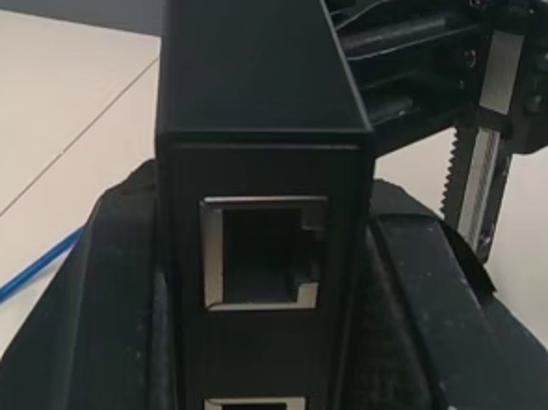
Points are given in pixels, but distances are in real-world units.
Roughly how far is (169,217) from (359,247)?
0.019m

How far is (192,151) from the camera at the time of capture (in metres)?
0.069

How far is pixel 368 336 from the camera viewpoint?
3.00 inches

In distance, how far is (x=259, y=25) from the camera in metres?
0.086

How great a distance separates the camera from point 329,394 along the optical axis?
0.084 meters

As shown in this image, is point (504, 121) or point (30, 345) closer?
point (30, 345)

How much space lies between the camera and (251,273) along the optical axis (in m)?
0.078

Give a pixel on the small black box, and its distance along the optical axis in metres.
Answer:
(260, 219), 0.074 metres

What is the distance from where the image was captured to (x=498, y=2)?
16.9 centimetres

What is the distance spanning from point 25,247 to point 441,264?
35.7 centimetres

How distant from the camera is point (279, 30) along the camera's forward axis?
3.36 inches

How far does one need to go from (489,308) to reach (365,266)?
13 millimetres

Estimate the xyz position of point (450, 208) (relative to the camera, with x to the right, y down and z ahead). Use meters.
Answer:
(0.049, 0.001, 0.215)

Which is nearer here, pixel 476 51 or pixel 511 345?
pixel 511 345

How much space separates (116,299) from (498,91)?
0.132 metres

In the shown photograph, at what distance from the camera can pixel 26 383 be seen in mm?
62

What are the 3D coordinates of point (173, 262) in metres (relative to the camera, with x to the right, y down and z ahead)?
(-0.010, 0.006, 0.075)
